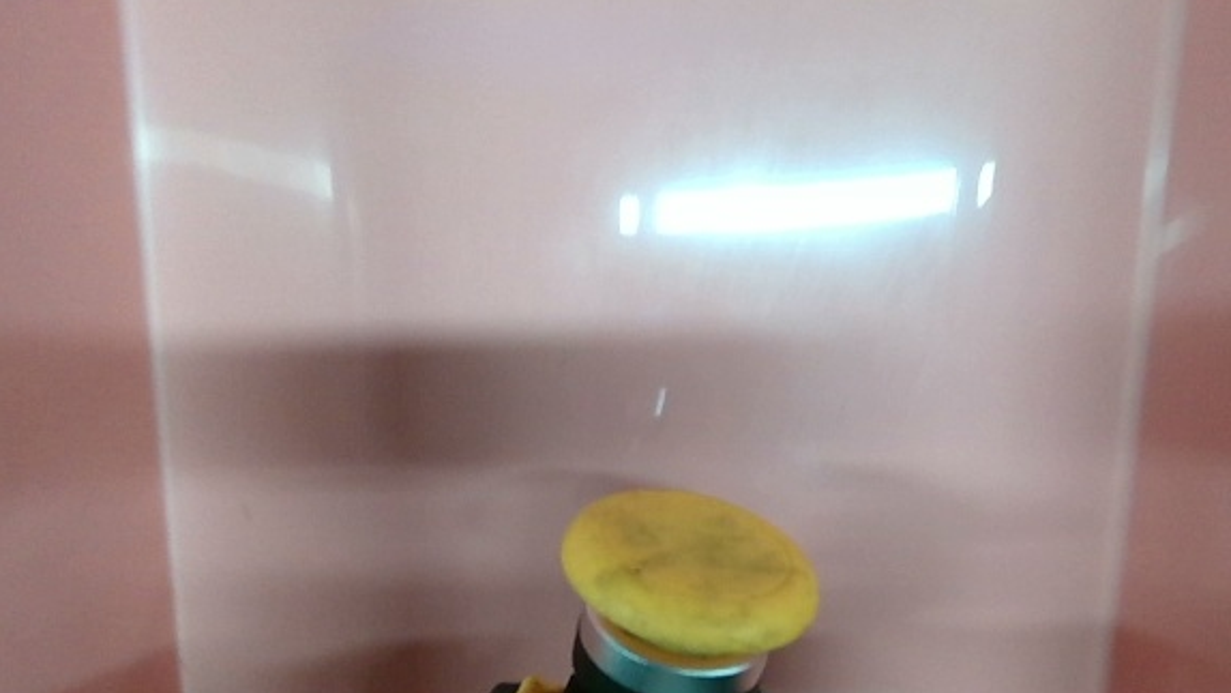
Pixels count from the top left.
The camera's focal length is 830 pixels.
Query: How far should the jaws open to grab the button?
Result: 0.040 meters
